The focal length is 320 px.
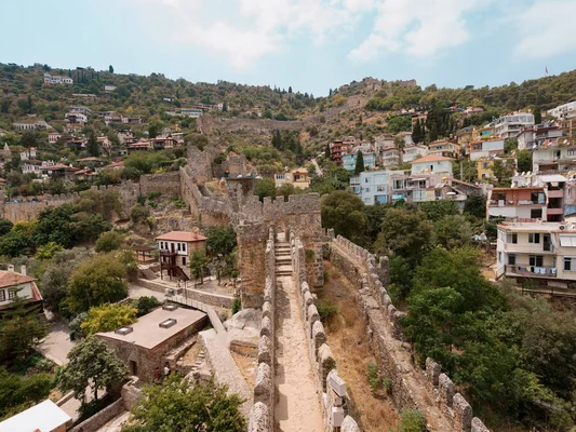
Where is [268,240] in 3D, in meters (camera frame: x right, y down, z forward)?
(-0.79, 0.99, 13.11)

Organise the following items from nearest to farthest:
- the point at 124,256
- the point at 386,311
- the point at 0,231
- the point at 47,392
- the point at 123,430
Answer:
the point at 123,430 → the point at 386,311 → the point at 47,392 → the point at 124,256 → the point at 0,231

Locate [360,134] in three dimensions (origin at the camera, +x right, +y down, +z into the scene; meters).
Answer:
(17.62, -19.83, 78.22)

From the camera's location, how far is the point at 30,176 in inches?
1796

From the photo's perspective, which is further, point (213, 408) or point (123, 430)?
point (123, 430)

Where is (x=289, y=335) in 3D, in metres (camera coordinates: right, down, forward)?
(0.03, 3.23, 8.73)

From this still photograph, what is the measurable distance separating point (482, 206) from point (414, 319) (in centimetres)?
2871

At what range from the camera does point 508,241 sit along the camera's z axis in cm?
2403

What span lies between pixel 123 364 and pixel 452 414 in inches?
627

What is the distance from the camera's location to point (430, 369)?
9230 mm

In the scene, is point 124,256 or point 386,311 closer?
point 386,311

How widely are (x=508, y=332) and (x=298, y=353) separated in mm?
13172

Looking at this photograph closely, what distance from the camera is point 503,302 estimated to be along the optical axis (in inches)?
720

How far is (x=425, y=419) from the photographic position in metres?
7.98

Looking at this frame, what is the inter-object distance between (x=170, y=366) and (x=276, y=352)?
11969 mm

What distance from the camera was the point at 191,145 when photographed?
41.9 metres

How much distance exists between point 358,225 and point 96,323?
805 inches

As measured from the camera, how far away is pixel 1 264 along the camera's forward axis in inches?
1209

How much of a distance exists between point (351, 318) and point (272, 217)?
21.5 ft

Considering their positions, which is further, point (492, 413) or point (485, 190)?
point (485, 190)

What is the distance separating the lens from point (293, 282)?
12.6m

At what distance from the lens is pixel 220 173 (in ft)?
133

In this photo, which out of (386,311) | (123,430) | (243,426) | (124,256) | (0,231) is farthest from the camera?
(0,231)
